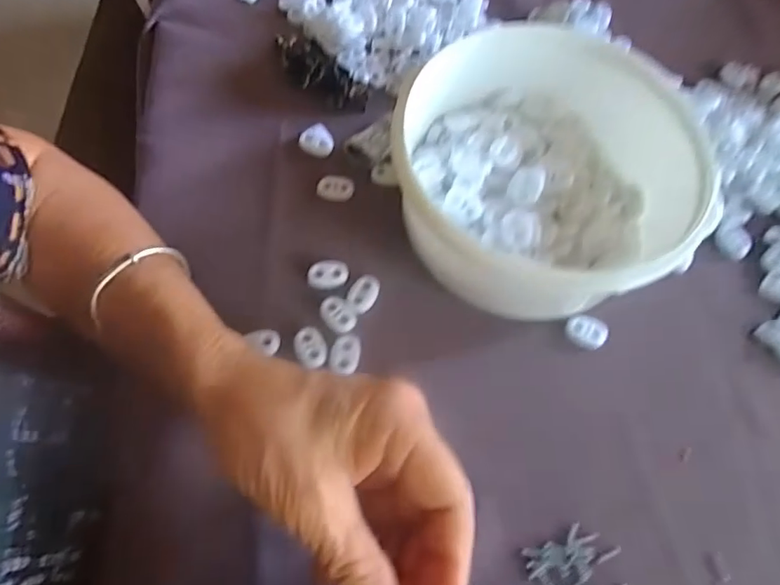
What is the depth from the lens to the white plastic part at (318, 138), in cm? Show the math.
Edges: (298, 140), (333, 140)
Real size parallel to the image plane ≈ 2.3 cm
Apparent size = 333 - 298 = 35 px
Focal length ≈ 520 px
Distance from the camera = focal length · real size / apparent size = 520 · 2.3 / 35 = 34.2 cm
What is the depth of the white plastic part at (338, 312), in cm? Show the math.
Edges: (322, 301), (353, 328)
Real size parallel to the image plane ≈ 2.3 cm
Apparent size = √((353 - 322)² + (328 - 301)²) = 41 px
Distance from the camera = focal length · real size / apparent size = 520 · 2.3 / 41 = 29.2 cm
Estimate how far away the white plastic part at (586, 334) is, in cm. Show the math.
Edges: (564, 331), (609, 331)
Real size parallel to the image plane ≈ 2.5 cm
Apparent size = 609 - 564 = 45 px
Distance from the camera = focal length · real size / apparent size = 520 · 2.5 / 45 = 28.9 cm
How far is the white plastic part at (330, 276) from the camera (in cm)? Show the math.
Edges: (306, 275), (349, 275)
Real size parallel to the image plane ≈ 2.5 cm
Apparent size = 349 - 306 = 43 px
Distance from the camera = focal length · real size / apparent size = 520 · 2.5 / 43 = 30.2 cm
